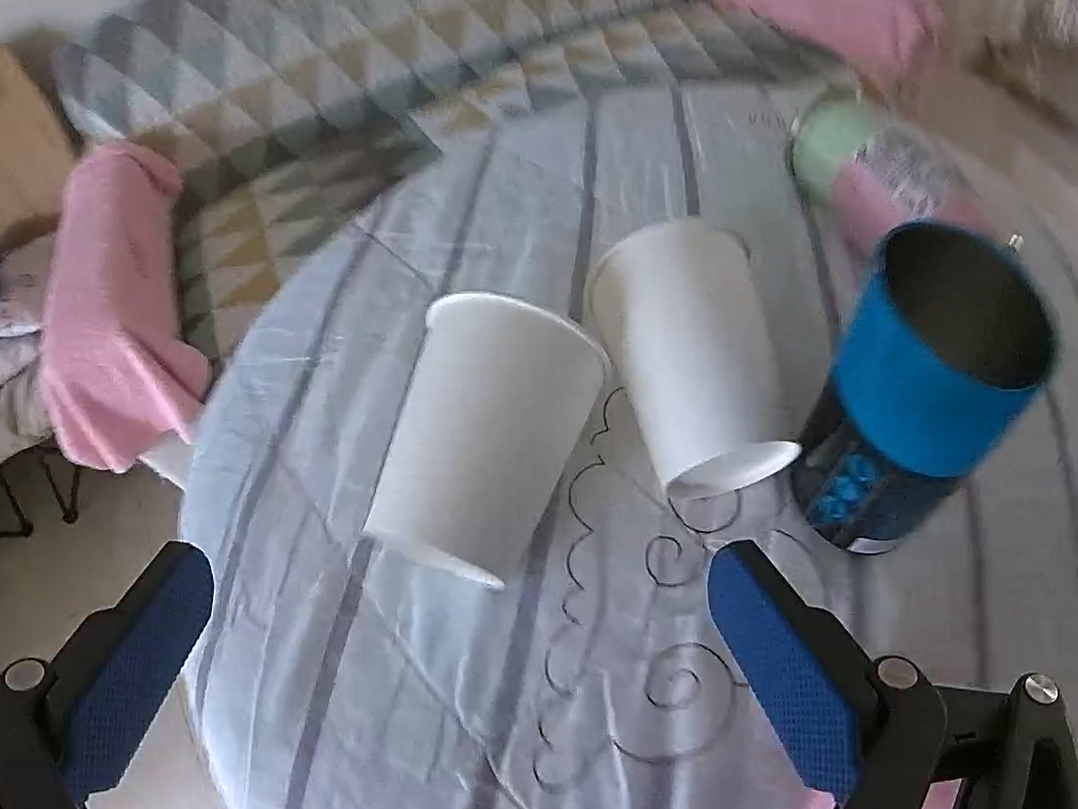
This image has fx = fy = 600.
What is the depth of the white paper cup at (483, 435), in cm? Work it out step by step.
Real size ≈ 6.1 cm
Edges: (401, 410), (566, 461)
Size in the image = sqrt((566 - 401)^2 + (461 - 410)^2) = 173 px
Distance from the camera = focal length * real size / size in the image = 600 * 6.1 / 173 = 21.2 cm
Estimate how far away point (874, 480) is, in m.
0.15
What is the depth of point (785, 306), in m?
0.25
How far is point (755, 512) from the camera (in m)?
0.20
